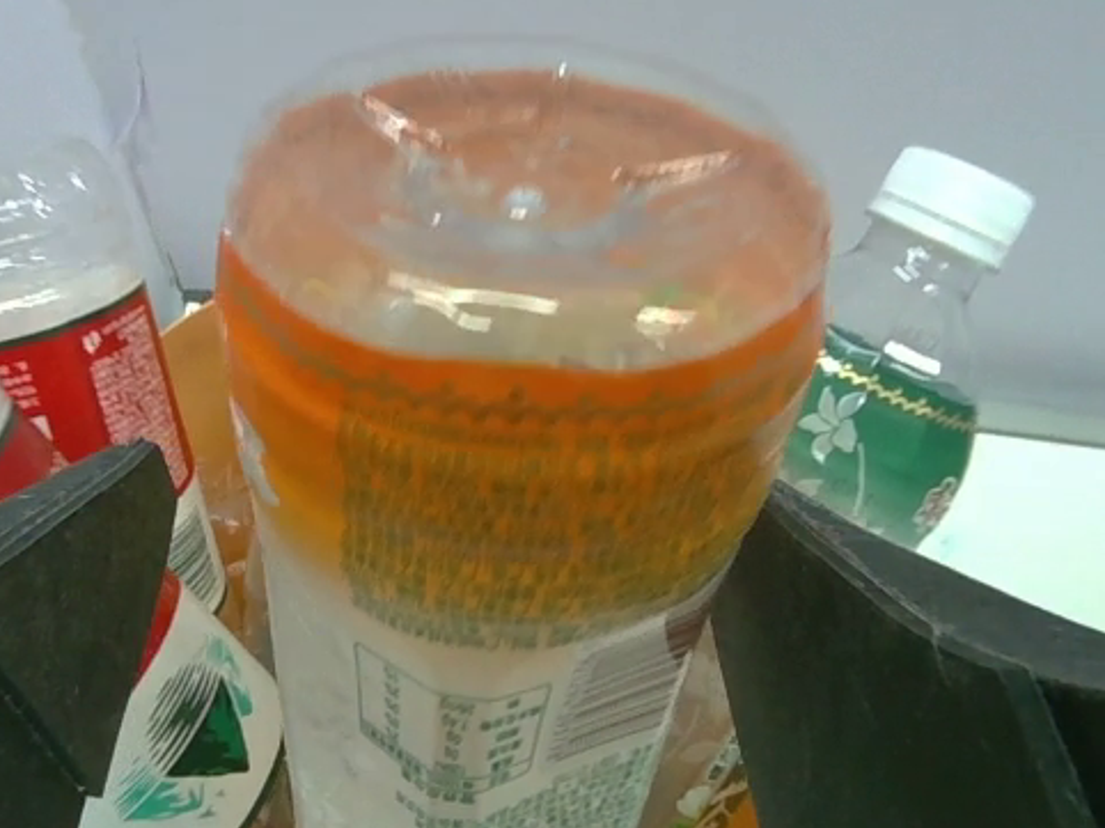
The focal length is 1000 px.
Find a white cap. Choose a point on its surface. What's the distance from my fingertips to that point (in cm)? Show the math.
Where the fingertips would meet: at (426, 464), depth ≈ 14.9 cm
White cap: at (947, 198), depth ≈ 20.2 cm
Ahead = object depth − fingertip depth = 20.2 − 14.9 = 5.3 cm
Right of the fingertips ≈ 10.5 cm
Down from the fingertips ≈ -4.8 cm
Straight-line distance = √(ahead² + right² + down²) = √(5.3² + 10.5² + (-4.8)²) = 12.7 cm
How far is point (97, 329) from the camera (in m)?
0.223
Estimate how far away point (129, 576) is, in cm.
13.3
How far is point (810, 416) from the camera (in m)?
0.206
